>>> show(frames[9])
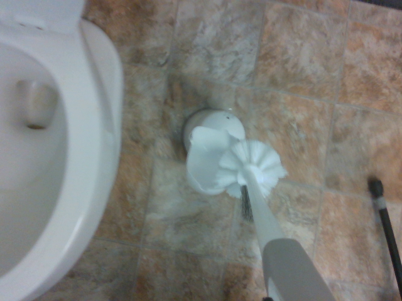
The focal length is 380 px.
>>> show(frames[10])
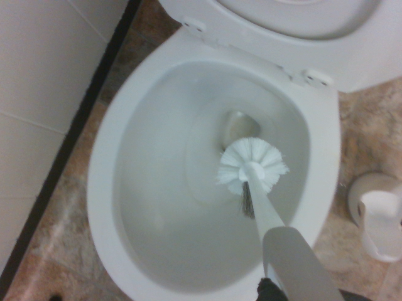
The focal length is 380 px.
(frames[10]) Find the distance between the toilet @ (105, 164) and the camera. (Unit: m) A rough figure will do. It's about 0.58 m away.
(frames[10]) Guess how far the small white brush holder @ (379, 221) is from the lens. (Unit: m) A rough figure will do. It's about 0.78 m away.
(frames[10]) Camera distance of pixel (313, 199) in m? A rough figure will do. Estimated at 0.54 m.
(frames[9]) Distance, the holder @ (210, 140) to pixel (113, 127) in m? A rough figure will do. About 0.27 m apart.
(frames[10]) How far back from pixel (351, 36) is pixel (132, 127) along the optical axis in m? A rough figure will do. Looks like 0.19 m.
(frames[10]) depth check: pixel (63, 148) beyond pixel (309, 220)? Yes.
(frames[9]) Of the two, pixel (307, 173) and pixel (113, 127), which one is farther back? That's pixel (307, 173).
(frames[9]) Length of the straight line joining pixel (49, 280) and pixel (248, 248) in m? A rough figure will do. My estimate is 0.50 m.
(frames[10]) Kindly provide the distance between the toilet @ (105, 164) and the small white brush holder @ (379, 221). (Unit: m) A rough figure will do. 0.56 m
